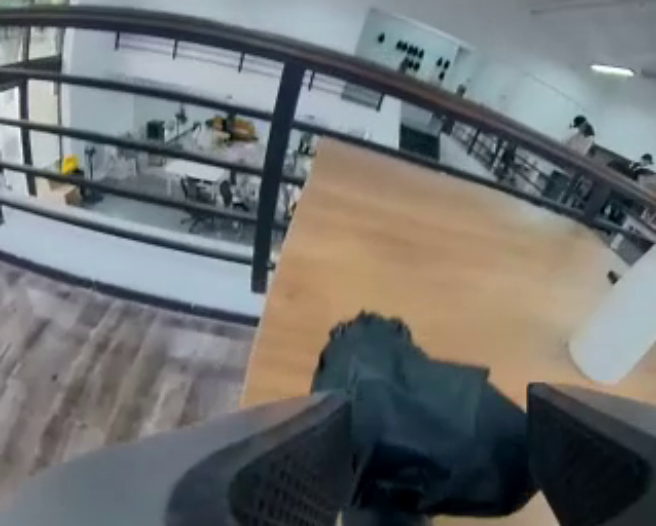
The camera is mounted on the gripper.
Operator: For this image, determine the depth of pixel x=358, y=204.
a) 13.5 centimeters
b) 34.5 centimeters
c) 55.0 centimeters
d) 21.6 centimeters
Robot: c
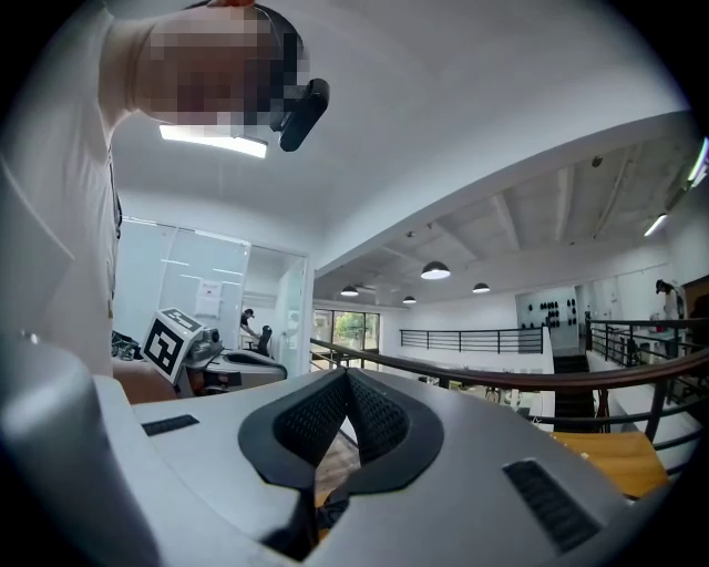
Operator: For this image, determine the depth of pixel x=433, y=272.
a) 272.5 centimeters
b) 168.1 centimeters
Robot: a
